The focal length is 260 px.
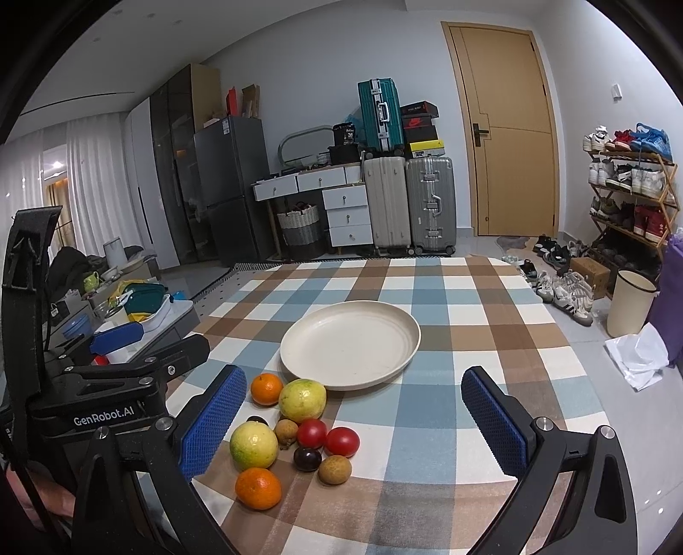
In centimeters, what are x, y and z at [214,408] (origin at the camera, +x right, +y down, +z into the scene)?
(-4.8, 3.9, 7.5)

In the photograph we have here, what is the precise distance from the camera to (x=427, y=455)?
0.725 ft

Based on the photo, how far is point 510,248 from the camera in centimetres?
191.1

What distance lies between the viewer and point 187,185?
2392mm

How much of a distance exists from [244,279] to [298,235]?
0.64m

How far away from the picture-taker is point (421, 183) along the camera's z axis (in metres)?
1.91

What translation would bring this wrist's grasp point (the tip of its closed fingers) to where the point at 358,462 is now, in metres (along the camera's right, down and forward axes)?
(0.003, 0.131, 0.096)

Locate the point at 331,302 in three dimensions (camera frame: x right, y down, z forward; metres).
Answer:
(-0.046, 0.014, 0.545)

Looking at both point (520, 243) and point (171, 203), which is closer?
point (520, 243)

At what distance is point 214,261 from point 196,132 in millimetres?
1574

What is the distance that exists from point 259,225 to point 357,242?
946 mm

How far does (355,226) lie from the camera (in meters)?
2.25

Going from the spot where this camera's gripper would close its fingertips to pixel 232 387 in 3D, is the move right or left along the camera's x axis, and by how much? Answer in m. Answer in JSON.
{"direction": "left", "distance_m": 0.048}

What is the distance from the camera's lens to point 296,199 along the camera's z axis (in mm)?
2408

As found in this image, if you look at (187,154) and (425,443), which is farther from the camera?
(187,154)

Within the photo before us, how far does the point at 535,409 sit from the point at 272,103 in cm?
295.6

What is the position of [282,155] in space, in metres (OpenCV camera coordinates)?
(-0.692, -1.367, 2.221)

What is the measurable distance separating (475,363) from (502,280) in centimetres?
29.2

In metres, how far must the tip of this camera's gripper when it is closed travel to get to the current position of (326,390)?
0.22

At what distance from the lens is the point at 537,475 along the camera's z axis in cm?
3.9

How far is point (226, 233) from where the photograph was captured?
7.662 feet

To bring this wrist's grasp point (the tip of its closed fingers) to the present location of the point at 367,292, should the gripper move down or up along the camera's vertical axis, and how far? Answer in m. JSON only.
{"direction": "up", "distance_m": 0.044}

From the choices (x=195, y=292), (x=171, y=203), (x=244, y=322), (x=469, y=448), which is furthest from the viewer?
(x=171, y=203)

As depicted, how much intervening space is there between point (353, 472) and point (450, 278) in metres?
0.47

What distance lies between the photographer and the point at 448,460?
0.687ft

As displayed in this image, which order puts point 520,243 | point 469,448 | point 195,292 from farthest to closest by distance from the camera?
1. point 195,292
2. point 520,243
3. point 469,448
